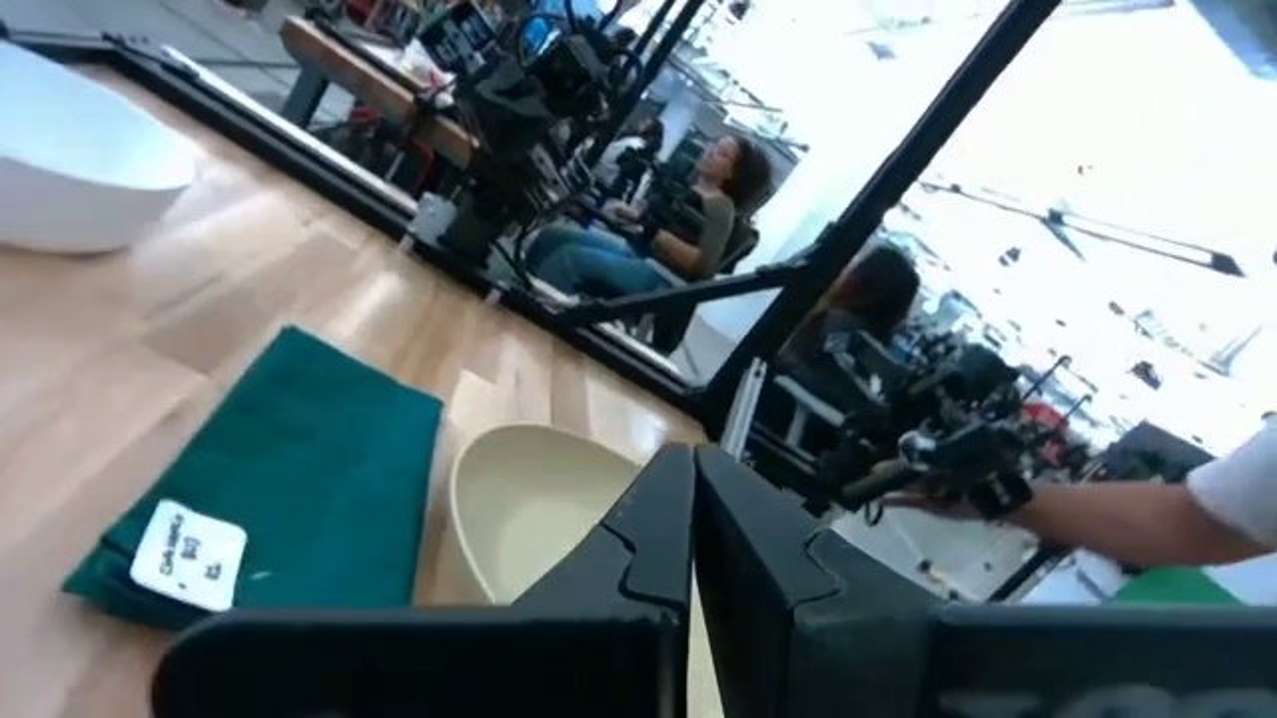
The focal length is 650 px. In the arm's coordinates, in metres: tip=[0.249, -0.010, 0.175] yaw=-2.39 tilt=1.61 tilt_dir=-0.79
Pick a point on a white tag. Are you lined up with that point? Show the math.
White tag: pixel (192, 545)
Spot straight below the gripper: below the image
Gap right in the image ~ -0.099 m
Gap up in the image ~ 0.116 m
Image right, in the arm's axes = (cos(yaw), sin(yaw)) = (cos(-2.39), sin(-2.39)) = (-0.731, -0.683)
Image up, in the arm's axes = (-sin(yaw), cos(yaw)) = (0.683, -0.731)
Move = gap right * image right + gap up * image up = -0.099 * (-0.731, -0.683) + 0.116 * (0.683, -0.731) = (0.152, -0.017) m
Goal = tip + move = (0.249, -0.010) + (0.152, -0.017) = (0.401, -0.027) m
Length of the move = sqrt(0.152**2 + (-0.017)**2) = 0.153 m
Lined up (within 0.02 m)? 0.153 >= 0.02, so no
